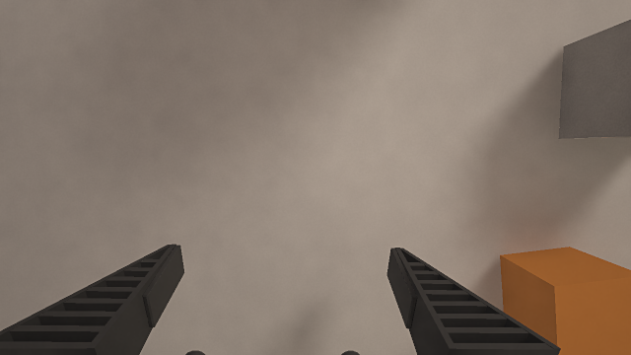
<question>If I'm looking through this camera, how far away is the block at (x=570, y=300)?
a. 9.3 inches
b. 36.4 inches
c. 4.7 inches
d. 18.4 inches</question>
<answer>c</answer>
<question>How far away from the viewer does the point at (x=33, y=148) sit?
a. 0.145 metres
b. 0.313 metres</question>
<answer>a</answer>
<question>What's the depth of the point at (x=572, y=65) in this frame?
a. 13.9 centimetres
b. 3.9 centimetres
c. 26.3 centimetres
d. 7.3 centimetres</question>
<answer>a</answer>
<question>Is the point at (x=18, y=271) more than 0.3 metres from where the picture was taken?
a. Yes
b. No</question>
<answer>b</answer>
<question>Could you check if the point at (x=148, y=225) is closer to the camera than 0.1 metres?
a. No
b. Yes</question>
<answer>a</answer>
